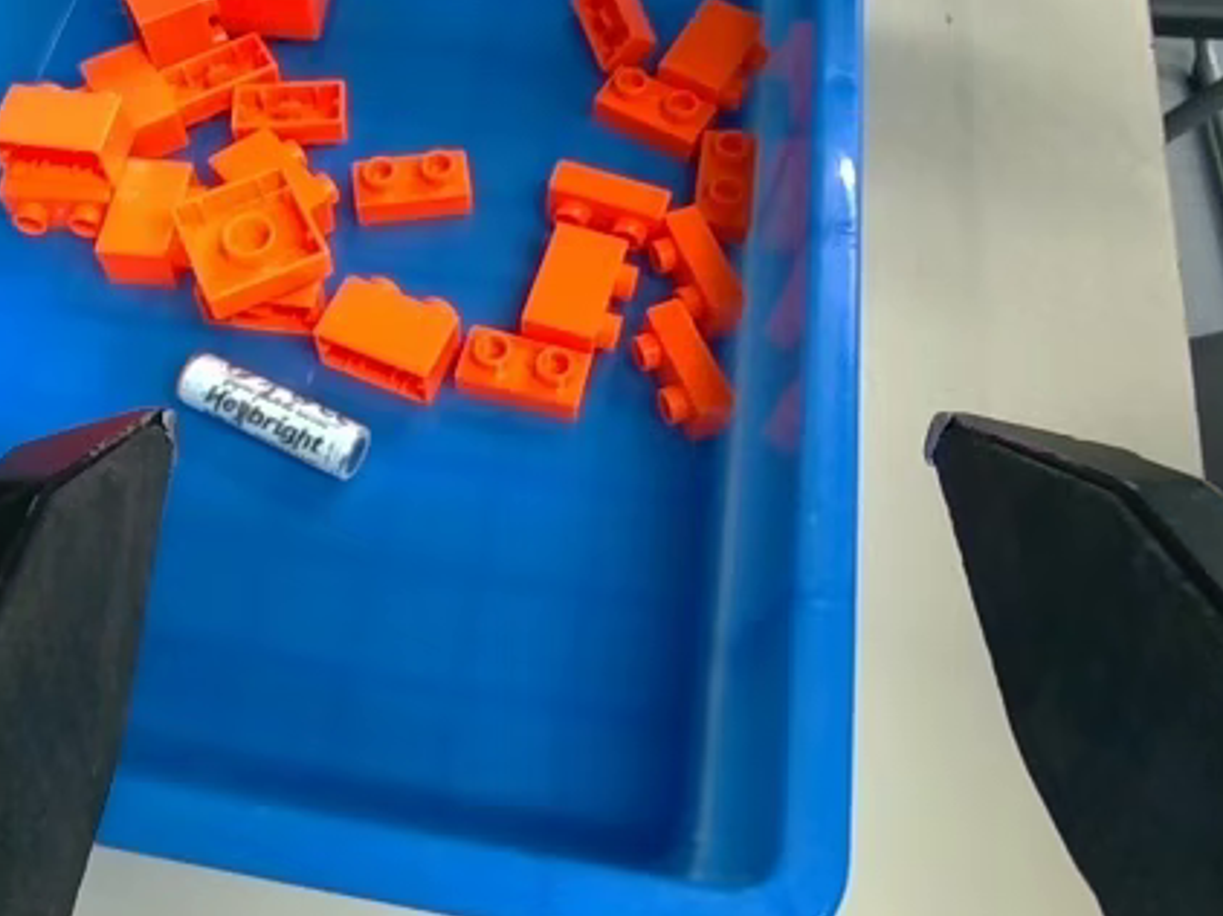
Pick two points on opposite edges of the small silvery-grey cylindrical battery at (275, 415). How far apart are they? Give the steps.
Actual size ≈ 4.6 cm
Edges: (185, 371), (364, 458)
Size in pixels = √((364 − 185)² + (458 − 371)²) = 199 px
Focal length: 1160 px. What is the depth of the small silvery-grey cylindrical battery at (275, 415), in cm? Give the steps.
Distance from the camera = focal length × actual size / size in pixels = 1160 × 4.6 / 199 = 26.8 cm
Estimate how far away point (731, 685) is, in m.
0.22
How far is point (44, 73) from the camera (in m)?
0.32
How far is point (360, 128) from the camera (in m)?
0.31
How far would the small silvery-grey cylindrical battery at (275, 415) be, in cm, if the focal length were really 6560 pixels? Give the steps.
Distance from the camera = focal length × actual size / size in pixels = 6560 × 4.6 / 199 = 151.6 cm
